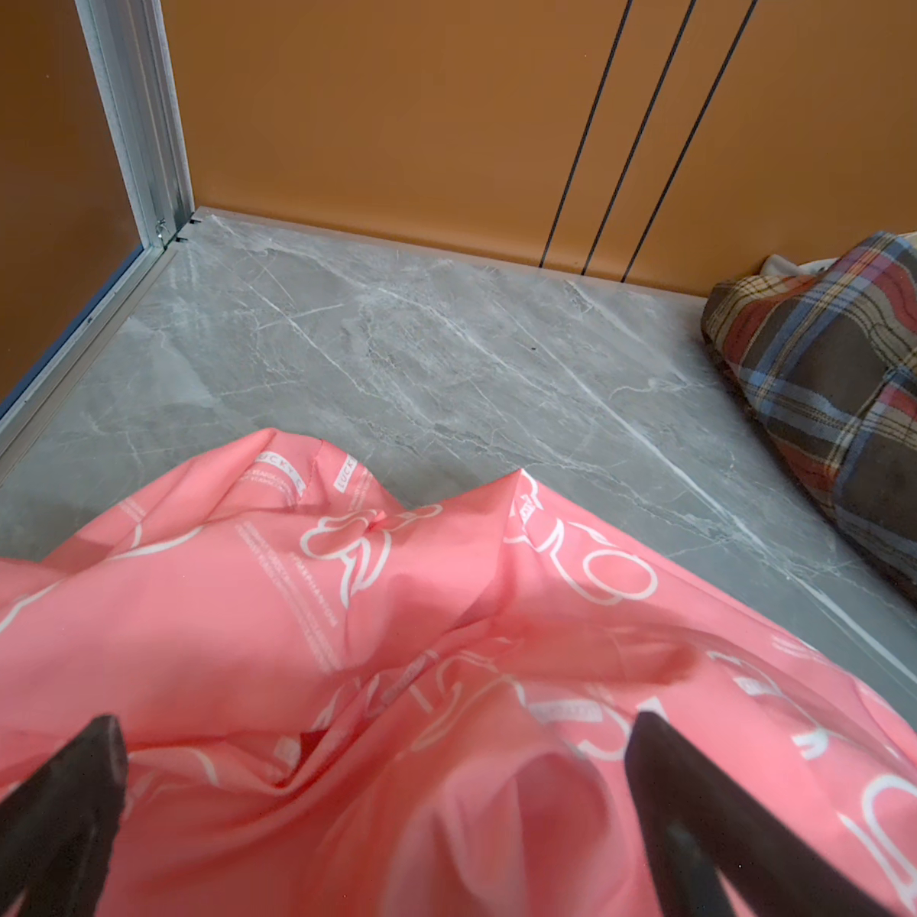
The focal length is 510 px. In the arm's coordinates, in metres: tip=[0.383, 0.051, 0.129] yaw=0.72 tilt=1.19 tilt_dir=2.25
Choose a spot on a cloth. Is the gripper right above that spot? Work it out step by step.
Cloth: at (374, 676)
Going straight down, the gripper lands at: (351, 841)
Gap right in the picture ≈ 0.003 m
Gap up in the picture ≈ 0.034 m
Picture right, in the arm's axes = (cos(yaw), sin(yaw)) = (cos(0.72), sin(0.72)) = (0.752, 0.659)
Picture up, in the arm's axes = (-sin(yaw), cos(yaw)) = (-0.659, 0.752)
Move = gap right × picture right + gap up × picture up = 0.003 × (0.752, 0.659) + 0.034 × (-0.659, 0.752) = (-0.020, 0.028) m
Goal = tip + move = (0.383, 0.051) + (-0.020, 0.028) = (0.363, 0.079) m
Distance to move = √((-0.020)² + 0.028²) = 0.034 m
Lined up (within 0.02 m)? 0.034 ≥ 0.02, so no
